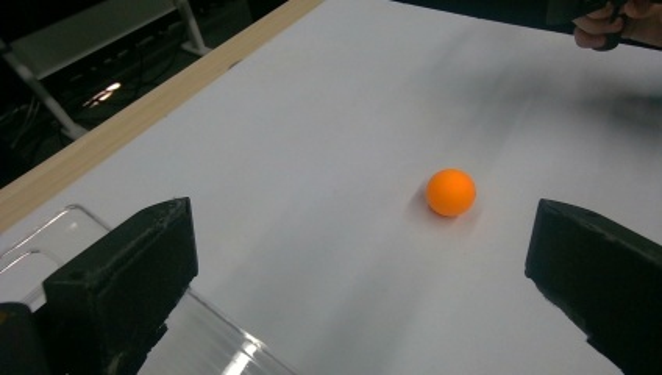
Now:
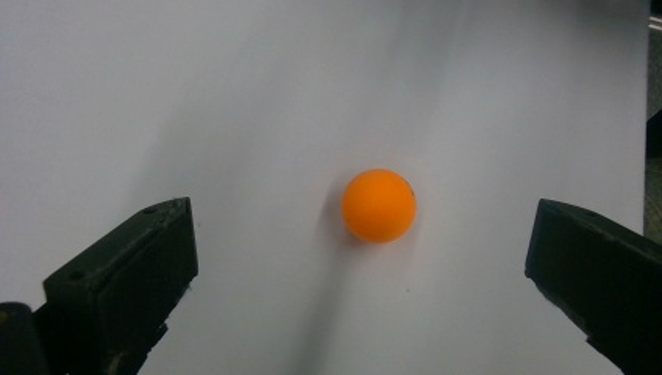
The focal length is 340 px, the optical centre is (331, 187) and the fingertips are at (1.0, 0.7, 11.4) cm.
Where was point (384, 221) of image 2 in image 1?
[453, 196]
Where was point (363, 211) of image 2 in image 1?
[437, 192]
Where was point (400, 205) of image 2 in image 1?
[464, 190]
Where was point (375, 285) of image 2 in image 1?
[441, 247]
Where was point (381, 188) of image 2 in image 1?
[451, 178]
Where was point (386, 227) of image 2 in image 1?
[453, 200]
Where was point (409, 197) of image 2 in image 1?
[472, 186]
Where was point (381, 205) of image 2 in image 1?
[452, 187]
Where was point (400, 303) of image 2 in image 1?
[457, 262]
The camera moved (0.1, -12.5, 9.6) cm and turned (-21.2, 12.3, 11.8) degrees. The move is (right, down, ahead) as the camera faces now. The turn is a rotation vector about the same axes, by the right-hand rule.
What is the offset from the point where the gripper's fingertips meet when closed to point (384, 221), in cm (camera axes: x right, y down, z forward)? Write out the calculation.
Same point in image 1: (453, 196)
Lens distortion: small
With the camera's turn undone = (453, 196) rotated by (21.2, -12.3, -11.8) degrees = (367, 50)
Shift in y = 50 − 221 = -171 px
Pixels from centre = 50 − 187 = -137 px
Depth = (focal length × move down − pixels from centre × move ahead) ÷ shift = (340 × (-12.5) − (-137) × 9.6) ÷ (-171) = (-4250 − (-1315.2)) ÷ (-171) = -2934.8 ÷ (-171) = 17.2 cm
Right of the camera = (x − centre x) × depth ÷ focal length = (384 − 331) × 17.2 ÷ 340 = 2.7 cm
Down from the camera = (y − centre y) × depth ÷ focal length = (221 − 187) × 17.2 ÷ 340 = 1.7 cm
From the fingertips = (right, down, depth) − fingertips = (2.7, 1.7, 17.2) − (1.0, 0.7, 11.4) = (1.7, 1.0, 5.8) cm
Between the fingers? no
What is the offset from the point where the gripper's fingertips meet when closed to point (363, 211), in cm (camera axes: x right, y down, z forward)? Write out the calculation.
Same point in image 1: (437, 192)
Lens distortion: small
With the camera's turn undone = (437, 192) rotated by (21.2, -12.3, -11.8) degrees = (351, 48)
Shift in y = 48 − 211 = -163 px
Pixels from centre = 48 − 187 = -139 px
Depth = (focal length × move down − pixels from centre × move ahead) ÷ shift = (340 × (-12.5) − (-139) × 9.6) ÷ (-163) = (-4250 − (-1334.4)) ÷ (-163) = -2915.6 ÷ (-163) = 17.9 cm
Right of the camera = (x − centre x) × depth ÷ focal length = (363 − 331) × 17.9 ÷ 340 = 1.7 cm
Down from the camera = (y − centre y) × depth ÷ focal length = (211 − 187) × 17.9 ÷ 340 = 1.3 cm
From the fingertips = (right, down, depth) − fingertips = (1.7, 1.3, 17.9) − (1.0, 0.7, 11.4) = (0.7, 0.6, 6.5) cm
Between the fingers? no
